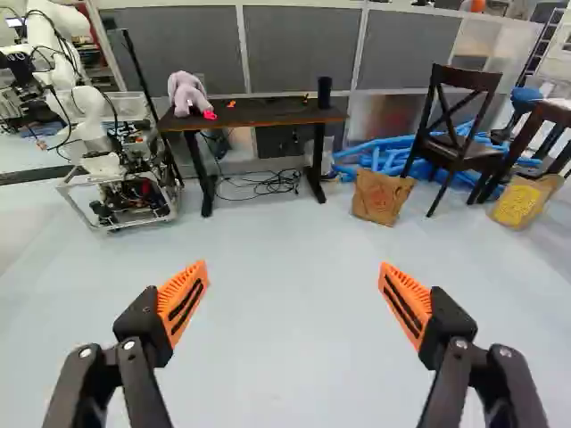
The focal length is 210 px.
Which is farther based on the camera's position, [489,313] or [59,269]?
[59,269]

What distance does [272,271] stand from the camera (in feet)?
3.893

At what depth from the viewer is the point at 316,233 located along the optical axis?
1.420 metres

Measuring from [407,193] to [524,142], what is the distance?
2.691ft

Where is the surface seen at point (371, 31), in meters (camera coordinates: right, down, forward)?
(0.554, -1.355, 1.502)

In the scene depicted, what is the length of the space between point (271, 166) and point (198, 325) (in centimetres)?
147.9

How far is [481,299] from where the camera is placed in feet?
3.513

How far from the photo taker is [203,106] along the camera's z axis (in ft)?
4.014

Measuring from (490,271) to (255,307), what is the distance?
1.315 metres

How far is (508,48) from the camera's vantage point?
1742 mm

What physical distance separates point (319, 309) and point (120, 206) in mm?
1387

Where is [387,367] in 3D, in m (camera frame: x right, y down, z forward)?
(0.373, 0.577, 0.844)

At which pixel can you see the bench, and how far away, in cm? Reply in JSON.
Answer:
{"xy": [259, 115], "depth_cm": 125.9}

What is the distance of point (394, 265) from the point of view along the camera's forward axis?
1233mm

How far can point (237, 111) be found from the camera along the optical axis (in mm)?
1313

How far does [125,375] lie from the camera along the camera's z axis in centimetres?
9.1

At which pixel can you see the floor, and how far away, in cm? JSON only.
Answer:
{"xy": [285, 259], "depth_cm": 125.1}

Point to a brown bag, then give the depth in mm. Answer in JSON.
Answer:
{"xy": [381, 197], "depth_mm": 1443}

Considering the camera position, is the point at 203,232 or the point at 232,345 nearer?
the point at 232,345

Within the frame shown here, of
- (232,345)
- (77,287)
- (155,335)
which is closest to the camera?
(155,335)
